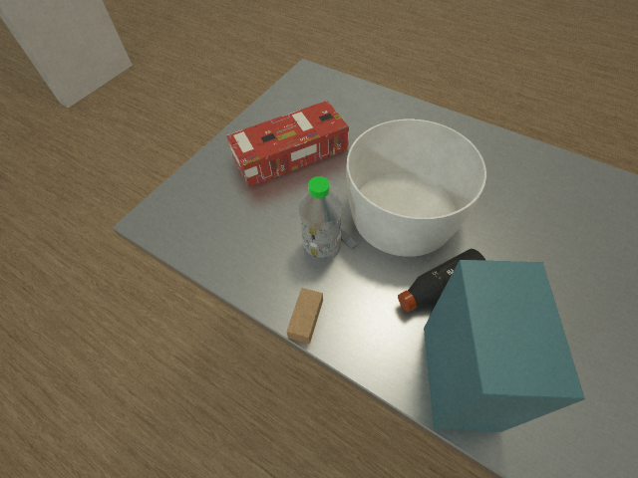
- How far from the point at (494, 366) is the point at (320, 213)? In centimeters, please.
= 30
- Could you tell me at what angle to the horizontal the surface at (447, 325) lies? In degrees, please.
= 90
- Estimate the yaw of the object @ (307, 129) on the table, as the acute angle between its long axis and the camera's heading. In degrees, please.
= 66
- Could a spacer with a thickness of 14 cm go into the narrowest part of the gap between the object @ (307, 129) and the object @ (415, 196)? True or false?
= false
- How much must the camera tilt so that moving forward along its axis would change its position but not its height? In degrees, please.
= 56
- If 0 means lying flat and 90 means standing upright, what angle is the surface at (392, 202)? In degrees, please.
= 0
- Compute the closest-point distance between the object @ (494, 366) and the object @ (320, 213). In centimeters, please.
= 18
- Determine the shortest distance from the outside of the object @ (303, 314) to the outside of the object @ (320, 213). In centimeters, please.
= 7
